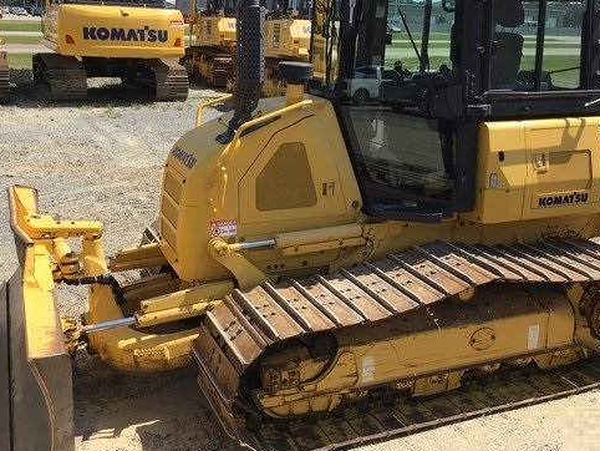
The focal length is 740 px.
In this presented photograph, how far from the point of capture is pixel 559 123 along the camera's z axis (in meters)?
4.69

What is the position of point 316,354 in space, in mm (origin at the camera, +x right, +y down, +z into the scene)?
(96, 726, 4202)

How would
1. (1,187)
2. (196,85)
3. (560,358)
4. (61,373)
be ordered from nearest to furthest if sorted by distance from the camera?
(61,373)
(560,358)
(1,187)
(196,85)

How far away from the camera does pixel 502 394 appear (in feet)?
15.4

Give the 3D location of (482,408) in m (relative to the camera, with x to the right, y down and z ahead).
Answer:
(1.12, 1.11, 4.53)

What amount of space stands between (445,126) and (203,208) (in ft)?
5.16

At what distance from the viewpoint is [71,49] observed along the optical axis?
14.7 meters

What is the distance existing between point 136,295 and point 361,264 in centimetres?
153

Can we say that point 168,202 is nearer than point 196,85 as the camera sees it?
Yes

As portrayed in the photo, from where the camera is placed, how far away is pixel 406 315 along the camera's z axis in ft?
14.7

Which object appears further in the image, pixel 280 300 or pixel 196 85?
pixel 196 85

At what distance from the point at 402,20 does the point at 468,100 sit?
65 centimetres

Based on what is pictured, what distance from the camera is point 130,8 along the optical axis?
1503 centimetres

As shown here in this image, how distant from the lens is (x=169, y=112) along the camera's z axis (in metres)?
14.3

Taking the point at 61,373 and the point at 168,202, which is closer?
the point at 61,373

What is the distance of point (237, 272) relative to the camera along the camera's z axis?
14.6 feet

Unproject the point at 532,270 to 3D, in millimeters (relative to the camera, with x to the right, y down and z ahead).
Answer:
(1415, 277, 4475)

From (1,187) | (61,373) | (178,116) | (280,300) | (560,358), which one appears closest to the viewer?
(61,373)

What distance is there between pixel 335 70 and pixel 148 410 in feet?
7.83

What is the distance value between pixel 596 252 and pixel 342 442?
2.13 metres

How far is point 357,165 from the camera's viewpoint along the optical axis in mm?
4709

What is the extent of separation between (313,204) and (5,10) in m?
77.0

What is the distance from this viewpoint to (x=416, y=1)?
4.52 meters
